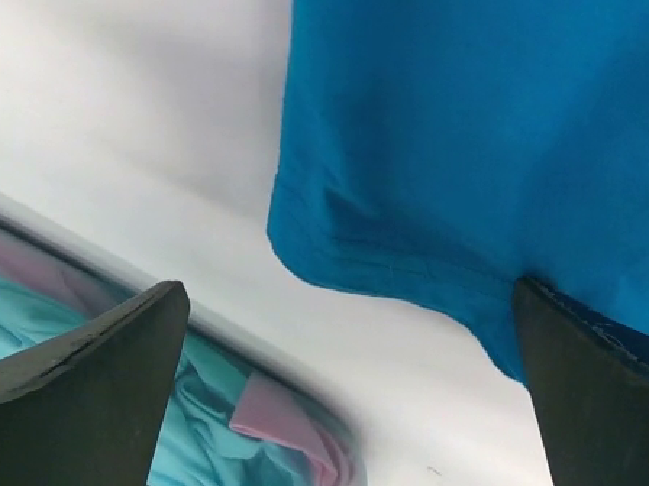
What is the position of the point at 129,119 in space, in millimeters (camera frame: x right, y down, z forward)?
(-61, -39, 181)

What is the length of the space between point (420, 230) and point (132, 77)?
94mm

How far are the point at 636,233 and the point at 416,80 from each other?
5.9cm

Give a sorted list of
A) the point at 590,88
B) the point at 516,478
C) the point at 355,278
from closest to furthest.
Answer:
the point at 590,88, the point at 355,278, the point at 516,478

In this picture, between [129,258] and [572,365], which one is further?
[129,258]

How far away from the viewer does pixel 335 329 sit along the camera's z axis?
0.719 ft

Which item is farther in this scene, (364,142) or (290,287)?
(290,287)

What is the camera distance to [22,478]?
7.9cm

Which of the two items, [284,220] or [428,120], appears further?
[284,220]

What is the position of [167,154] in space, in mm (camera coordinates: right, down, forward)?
(-51, -29, 185)

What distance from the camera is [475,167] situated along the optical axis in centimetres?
12.9

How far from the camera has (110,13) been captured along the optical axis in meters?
0.151

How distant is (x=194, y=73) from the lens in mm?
152

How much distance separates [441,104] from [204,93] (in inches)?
2.72

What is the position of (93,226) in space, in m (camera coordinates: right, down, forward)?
(-0.099, -0.007, 0.247)

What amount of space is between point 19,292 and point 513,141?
22.6cm

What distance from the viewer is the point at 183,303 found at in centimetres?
15.0

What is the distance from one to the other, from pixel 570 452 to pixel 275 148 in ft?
0.343

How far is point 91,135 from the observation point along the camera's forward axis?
0.197m

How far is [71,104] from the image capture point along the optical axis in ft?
0.620

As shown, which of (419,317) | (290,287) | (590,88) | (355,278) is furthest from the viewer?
(290,287)

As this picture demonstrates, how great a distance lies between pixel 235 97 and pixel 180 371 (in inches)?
5.76

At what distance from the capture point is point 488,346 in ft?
0.540
